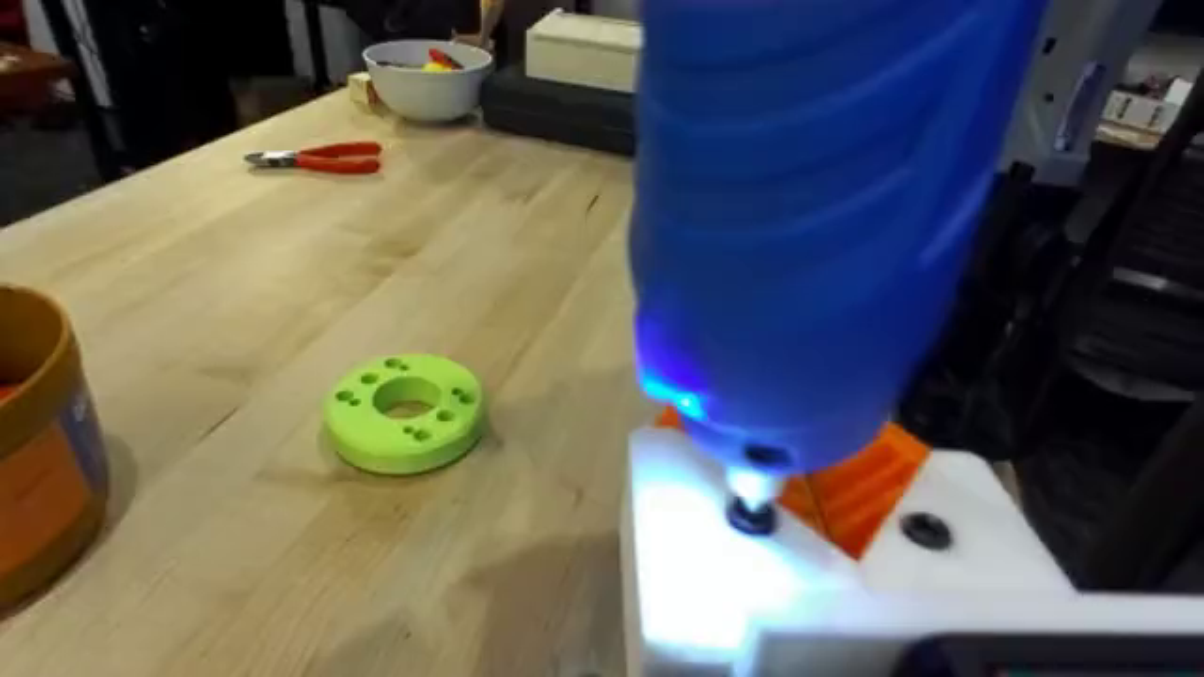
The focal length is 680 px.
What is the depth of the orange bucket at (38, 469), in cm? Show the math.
Physical size ≈ 12.5 cm
Edges: (54, 301), (54, 582)
Apparent size = 582 − 301 = 281 px
Depth = focal length × physical size ÷ apparent size = 680 × 12.5 ÷ 281 = 30.2 cm
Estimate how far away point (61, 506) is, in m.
0.293
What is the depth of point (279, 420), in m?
0.400
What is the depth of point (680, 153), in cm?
7.7
